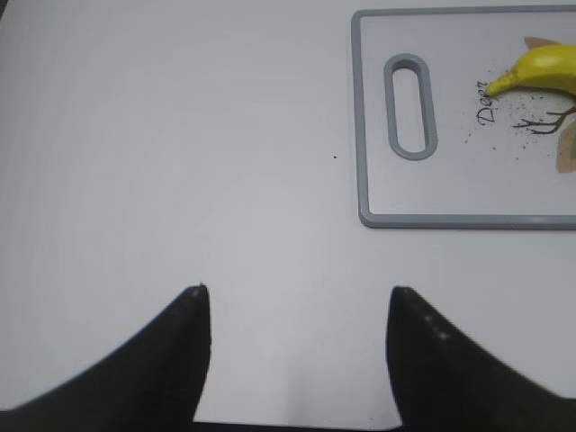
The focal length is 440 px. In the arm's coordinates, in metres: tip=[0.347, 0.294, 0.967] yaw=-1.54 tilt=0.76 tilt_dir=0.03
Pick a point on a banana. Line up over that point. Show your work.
Banana: pixel (546, 67)
Going straight down, the gripper lands at: (293, 365)
Offset right in the picture ≈ 0.207 m
Offset up in the picture ≈ 0.234 m
Picture right, in the arm's axes = (cos(yaw), sin(yaw)) = (cos(-1.54), sin(-1.54)) = (0.031, -1.000)
Picture up, in the arm's axes = (-sin(yaw), cos(yaw)) = (1.000, 0.031)
Move = offset right · picture right + offset up · picture up = 0.207 · (0.031, -1.000) + 0.234 · (1.000, 0.031) = (0.240, -0.200) m
Goal = tip + move = (0.347, 0.294) + (0.240, -0.200) = (0.587, 0.094) m
Distance to move = √(0.240² + (-0.200)²) = 0.312 m
Lined up already (within 0.02 m)? 0.312 ≥ 0.02, so no
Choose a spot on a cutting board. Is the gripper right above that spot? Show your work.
Cutting board: pixel (490, 175)
Going straight down, the gripper lands at: (293, 365)
Offset right in the picture ≈ 0.158 m
Offset up in the picture ≈ 0.145 m
Picture right, in the arm's axes = (cos(yaw), sin(yaw)) = (cos(-1.54), sin(-1.54)) = (0.031, -1.000)
Picture up, in the arm's axes = (-sin(yaw), cos(yaw)) = (1.000, 0.031)
Move = offset right · picture right + offset up · picture up = 0.158 · (0.031, -1.000) + 0.145 · (1.000, 0.031) = (0.150, -0.154) m
Goal = tip + move = (0.347, 0.294) + (0.150, -0.154) = (0.497, 0.140) m
Distance to move = √(0.150² + (-0.154)²) = 0.215 m
Lined up (within 0.02 m)? 0.215 ≥ 0.02, so no
